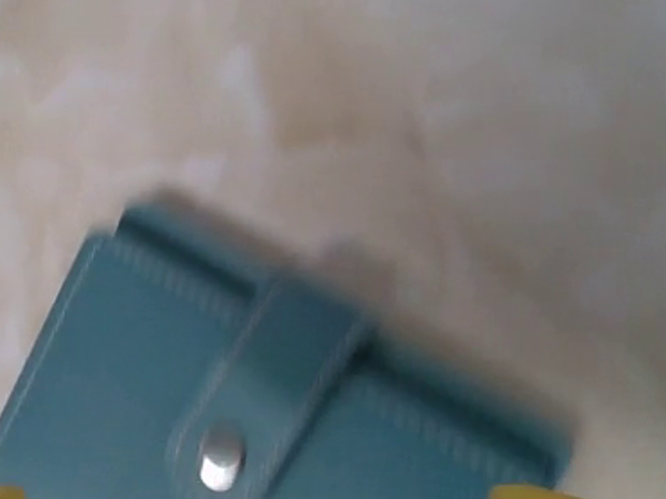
Query: The surface at column 69, row 410 — depth? Round it.
Result: 6 inches
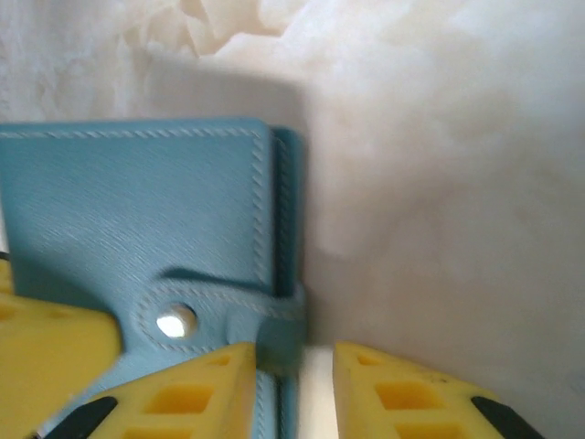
Query: The surface at column 49, row 386 — depth? Round it.
Result: 3 inches
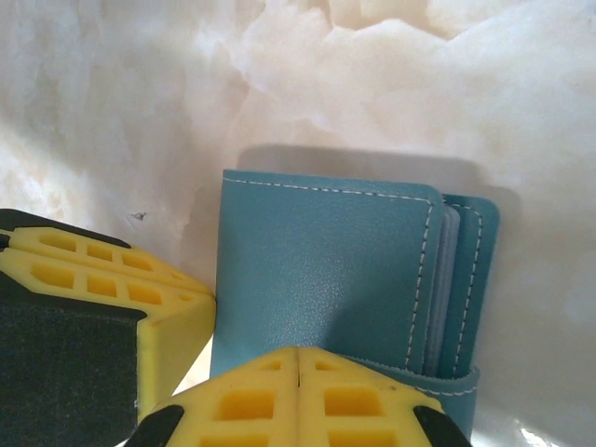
Query: The surface at column 264, row 370 — depth? Round it.
Result: 3 inches
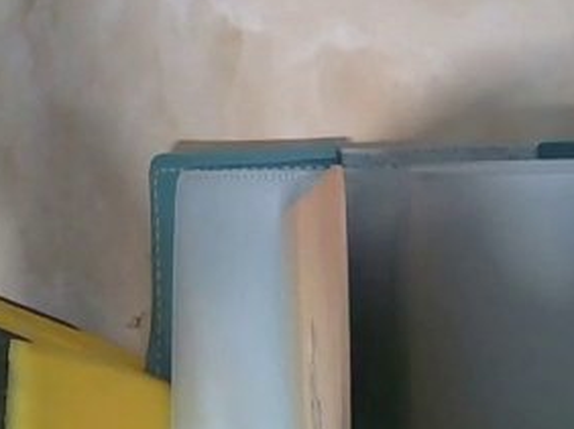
Query: The surface at column 290, row 163 — depth? Round it.
Result: 6 inches
